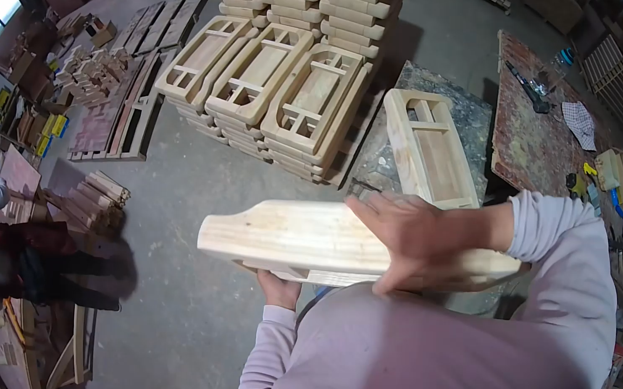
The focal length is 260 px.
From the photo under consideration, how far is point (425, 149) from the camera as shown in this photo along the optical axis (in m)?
0.739

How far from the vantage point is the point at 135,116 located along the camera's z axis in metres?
1.463

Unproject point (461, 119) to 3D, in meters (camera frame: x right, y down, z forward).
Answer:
(0.574, -0.287, 0.839)

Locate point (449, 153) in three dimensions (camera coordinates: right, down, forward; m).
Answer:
(0.446, -0.132, 0.746)

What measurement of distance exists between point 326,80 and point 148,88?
146.6 cm

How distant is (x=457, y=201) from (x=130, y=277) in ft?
5.826

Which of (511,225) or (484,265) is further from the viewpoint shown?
(484,265)

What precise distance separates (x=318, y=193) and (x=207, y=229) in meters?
1.044

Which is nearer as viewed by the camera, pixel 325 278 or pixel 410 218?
pixel 410 218

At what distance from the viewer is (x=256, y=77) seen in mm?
962

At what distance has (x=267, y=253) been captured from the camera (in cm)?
35.7

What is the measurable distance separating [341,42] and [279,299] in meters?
1.050

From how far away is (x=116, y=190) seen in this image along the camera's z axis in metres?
1.383

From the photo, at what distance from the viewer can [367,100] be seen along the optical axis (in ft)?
4.718

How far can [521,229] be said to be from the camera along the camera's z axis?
21.4 centimetres

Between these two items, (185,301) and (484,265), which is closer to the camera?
(484,265)

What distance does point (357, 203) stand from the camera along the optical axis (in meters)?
0.340

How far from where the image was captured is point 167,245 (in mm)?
1330

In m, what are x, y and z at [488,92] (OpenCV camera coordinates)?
(1.433, -0.837, 1.616)

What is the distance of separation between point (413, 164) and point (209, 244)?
0.569 meters

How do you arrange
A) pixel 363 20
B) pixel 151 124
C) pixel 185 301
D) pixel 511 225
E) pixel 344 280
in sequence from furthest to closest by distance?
pixel 151 124 > pixel 185 301 > pixel 363 20 > pixel 344 280 > pixel 511 225

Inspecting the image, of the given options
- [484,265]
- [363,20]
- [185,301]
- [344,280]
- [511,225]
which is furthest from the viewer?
[185,301]

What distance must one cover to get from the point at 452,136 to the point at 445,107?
0.120 m
